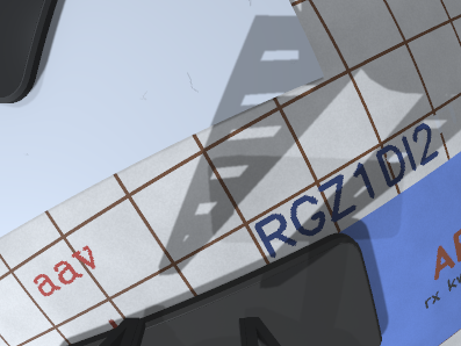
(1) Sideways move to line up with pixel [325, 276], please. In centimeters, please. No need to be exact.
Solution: The left/right gap between the gripper fingers and pixel [325, 276] measures 5 cm to the right.
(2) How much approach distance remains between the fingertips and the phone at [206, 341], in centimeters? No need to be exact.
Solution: The along-axis distance from the fingertips to the phone at [206, 341] works out to 1 cm.
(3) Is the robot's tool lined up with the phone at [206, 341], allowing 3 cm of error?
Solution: yes
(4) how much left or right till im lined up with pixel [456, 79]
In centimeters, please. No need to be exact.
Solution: The lateral move that lines the hand up with pixel [456, 79] is 11 cm to the right.
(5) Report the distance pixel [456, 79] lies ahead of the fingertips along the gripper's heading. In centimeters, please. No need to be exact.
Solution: The remaining forward travel before the fingers are even with pixel [456, 79] is 3 cm.
